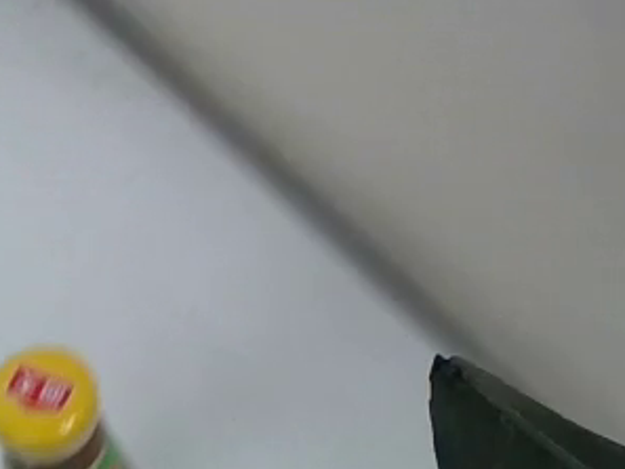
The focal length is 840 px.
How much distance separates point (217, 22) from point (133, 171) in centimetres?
10.9

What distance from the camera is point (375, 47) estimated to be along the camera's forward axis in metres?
0.442

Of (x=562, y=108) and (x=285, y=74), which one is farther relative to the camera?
(x=285, y=74)

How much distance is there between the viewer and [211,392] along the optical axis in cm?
44.4

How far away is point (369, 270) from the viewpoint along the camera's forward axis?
516mm

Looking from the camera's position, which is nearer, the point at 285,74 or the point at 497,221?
the point at 497,221

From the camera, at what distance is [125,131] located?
552 millimetres

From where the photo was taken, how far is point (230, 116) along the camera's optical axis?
57.6 cm

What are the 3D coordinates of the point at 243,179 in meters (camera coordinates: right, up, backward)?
(-0.046, 0.035, -0.540)

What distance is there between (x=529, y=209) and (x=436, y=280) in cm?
9.6

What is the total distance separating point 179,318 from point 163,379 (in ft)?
0.131

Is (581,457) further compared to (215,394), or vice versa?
(215,394)

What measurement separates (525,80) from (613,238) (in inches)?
3.22

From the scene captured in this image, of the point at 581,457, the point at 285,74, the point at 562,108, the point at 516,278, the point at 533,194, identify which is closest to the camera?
the point at 581,457

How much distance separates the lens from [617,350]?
0.422 metres

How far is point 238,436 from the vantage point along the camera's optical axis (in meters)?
0.431

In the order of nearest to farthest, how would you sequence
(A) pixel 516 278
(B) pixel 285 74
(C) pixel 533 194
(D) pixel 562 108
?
(D) pixel 562 108
(C) pixel 533 194
(A) pixel 516 278
(B) pixel 285 74

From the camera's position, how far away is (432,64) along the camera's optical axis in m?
0.418

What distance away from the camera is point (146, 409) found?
17.04 inches

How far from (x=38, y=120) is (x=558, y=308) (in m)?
0.348

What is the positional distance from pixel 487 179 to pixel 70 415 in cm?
26.5

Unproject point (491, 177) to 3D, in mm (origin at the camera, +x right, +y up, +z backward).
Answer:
(88, 28, -427)

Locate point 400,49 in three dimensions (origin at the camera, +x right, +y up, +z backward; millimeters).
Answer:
(43, 93, -429)
